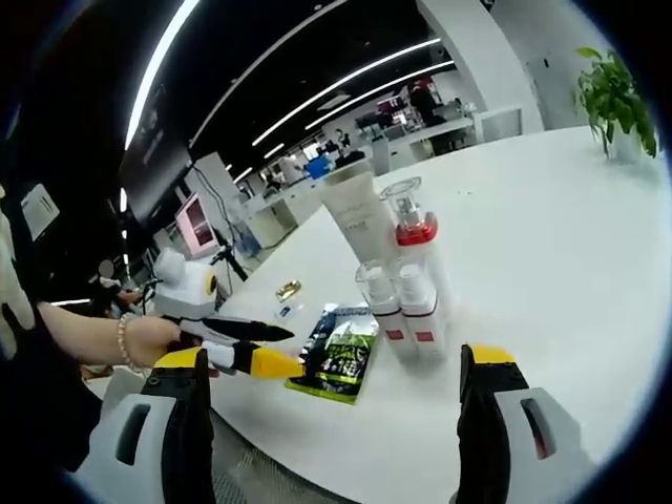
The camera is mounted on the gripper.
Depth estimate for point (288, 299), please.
Approximately 0.477 m
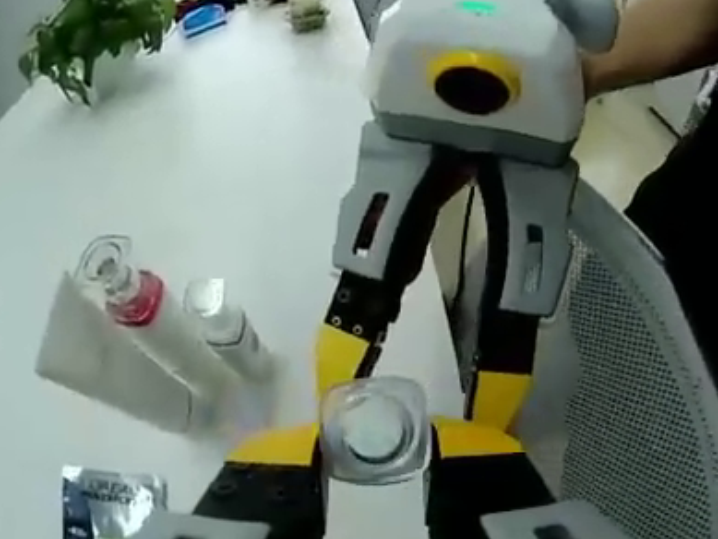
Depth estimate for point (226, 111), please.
Approximately 0.596 m
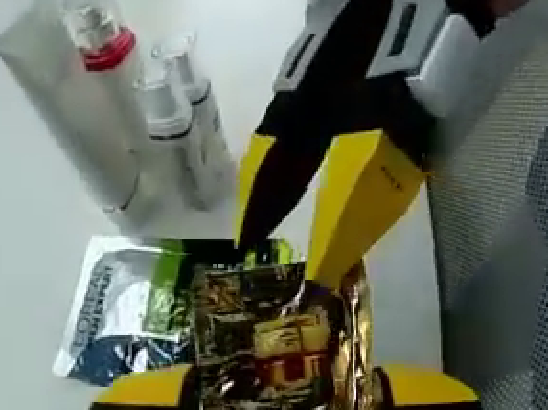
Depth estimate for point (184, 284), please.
Approximately 0.275 m
